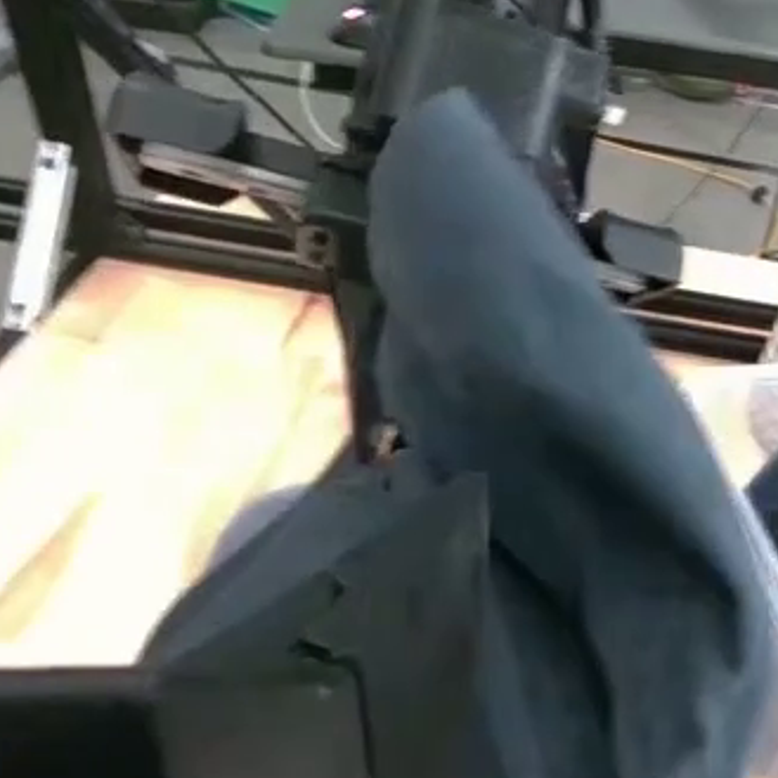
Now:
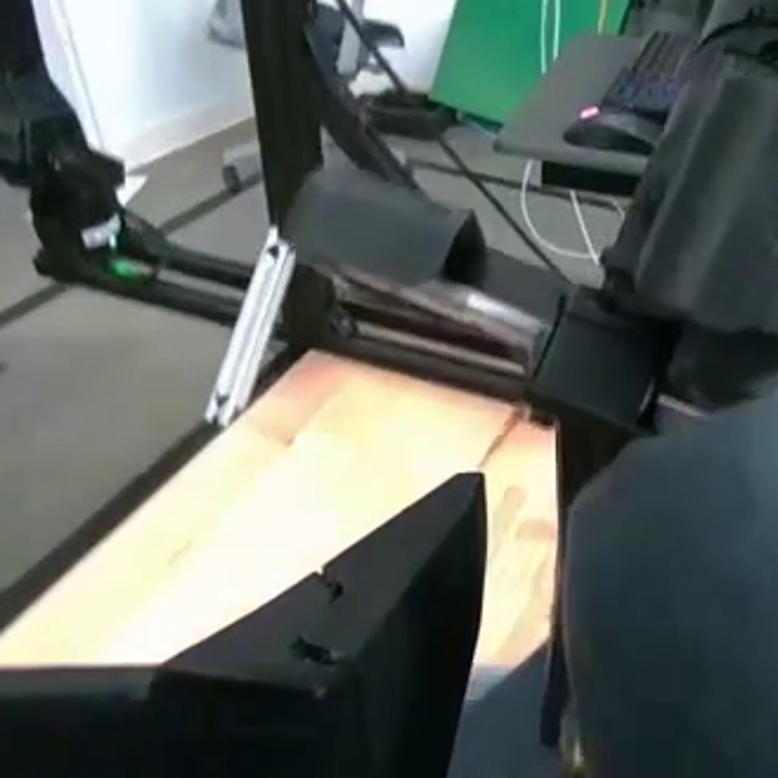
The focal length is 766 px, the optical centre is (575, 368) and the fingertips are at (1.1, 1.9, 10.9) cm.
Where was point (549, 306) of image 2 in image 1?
[310, 170]
